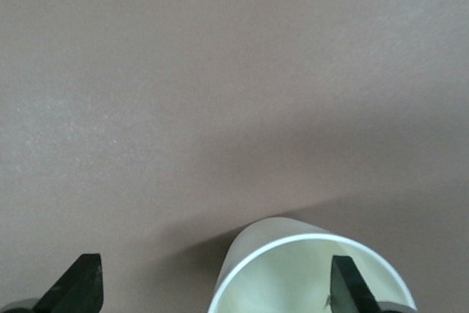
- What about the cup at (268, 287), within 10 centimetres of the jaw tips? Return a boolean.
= True
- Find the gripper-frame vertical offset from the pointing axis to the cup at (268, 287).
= 2.9 centimetres down
